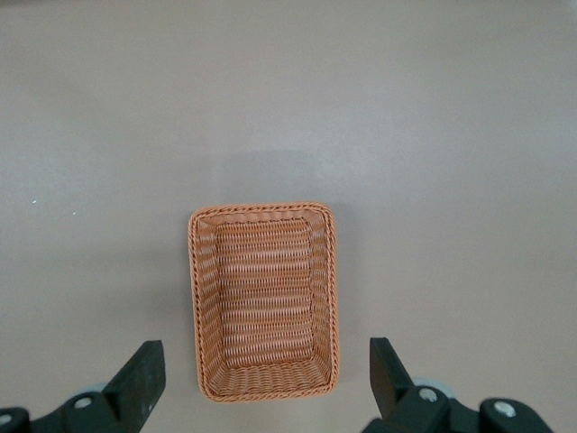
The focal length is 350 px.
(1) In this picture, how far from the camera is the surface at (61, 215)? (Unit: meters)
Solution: 0.624
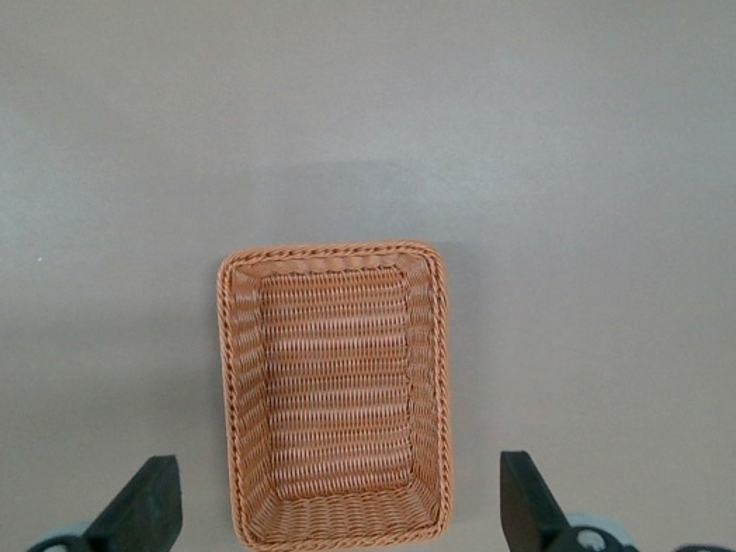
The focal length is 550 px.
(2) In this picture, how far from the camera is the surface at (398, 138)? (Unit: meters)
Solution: 0.629
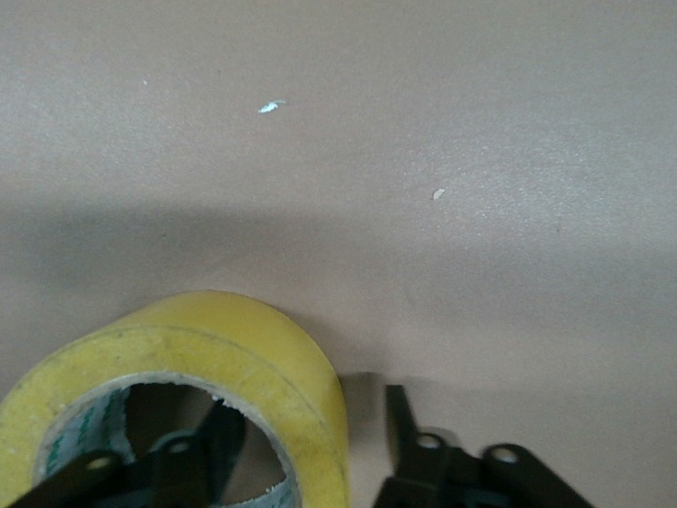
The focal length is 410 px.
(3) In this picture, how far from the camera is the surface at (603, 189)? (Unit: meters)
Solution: 0.150
